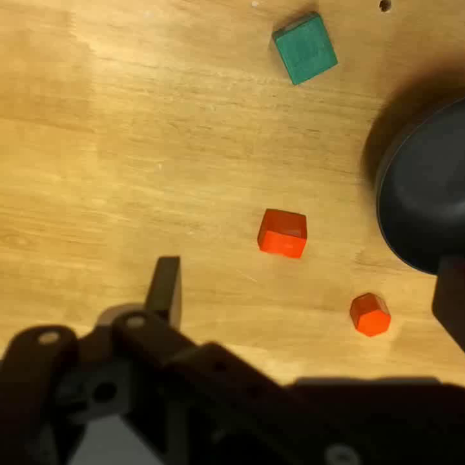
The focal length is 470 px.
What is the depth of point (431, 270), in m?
0.426
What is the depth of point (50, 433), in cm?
8.0
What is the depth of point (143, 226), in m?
0.474
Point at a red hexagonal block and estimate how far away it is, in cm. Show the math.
Position in the image: (369, 315)
Edges: (362, 294), (377, 335)
Apparent size = √((377 - 362)² + (335 - 294)²) = 44 px
Real size ≈ 4.7 cm
Depth = focal length · real size / apparent size = 470 · 4.7 / 44 = 50.2 cm
